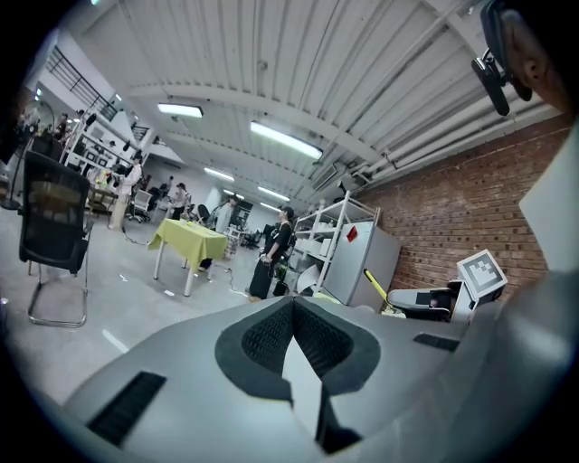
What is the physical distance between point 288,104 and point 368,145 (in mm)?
1422

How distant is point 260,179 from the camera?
15.230ft

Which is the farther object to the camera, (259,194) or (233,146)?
(259,194)

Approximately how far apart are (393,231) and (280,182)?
3810 millimetres

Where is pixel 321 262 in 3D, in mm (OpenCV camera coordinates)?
(534, 597, 2414)

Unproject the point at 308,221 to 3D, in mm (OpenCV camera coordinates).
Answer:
(493, -258, 3980)

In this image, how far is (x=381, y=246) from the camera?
1.267 meters

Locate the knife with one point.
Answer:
[377,286]

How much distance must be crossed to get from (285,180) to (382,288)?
3927 mm

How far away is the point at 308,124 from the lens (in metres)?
1.738

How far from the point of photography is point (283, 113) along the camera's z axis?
65.66 inches

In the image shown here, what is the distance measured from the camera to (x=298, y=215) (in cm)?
518.2

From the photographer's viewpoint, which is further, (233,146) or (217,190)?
(217,190)

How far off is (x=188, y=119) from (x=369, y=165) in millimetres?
4241

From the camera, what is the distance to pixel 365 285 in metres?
1.216

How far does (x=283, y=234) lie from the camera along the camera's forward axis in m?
1.942

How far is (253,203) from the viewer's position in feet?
16.559

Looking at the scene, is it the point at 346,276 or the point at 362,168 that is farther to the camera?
the point at 362,168
